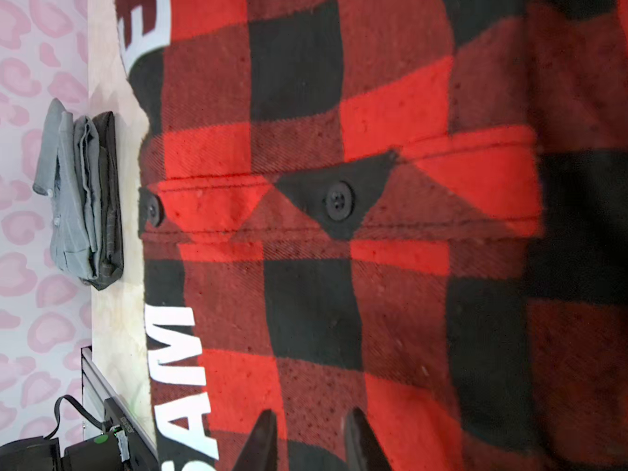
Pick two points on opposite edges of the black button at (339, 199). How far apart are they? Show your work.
Real size ≈ 1.2 cm
Opposite edges: (339, 182), (339, 220)
Size in pixels = 220 - 182 = 38 px
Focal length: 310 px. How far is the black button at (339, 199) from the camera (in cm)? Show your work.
Depth = focal length · real size / size in pixels = 310 · 1.2 / 38 = 9.8 cm
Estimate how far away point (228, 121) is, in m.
0.119
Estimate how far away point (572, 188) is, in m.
0.077
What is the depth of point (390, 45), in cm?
8.6
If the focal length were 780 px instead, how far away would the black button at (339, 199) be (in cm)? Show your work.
Depth = focal length · real size / size in pixels = 780 · 1.2 / 38 = 24.6 cm
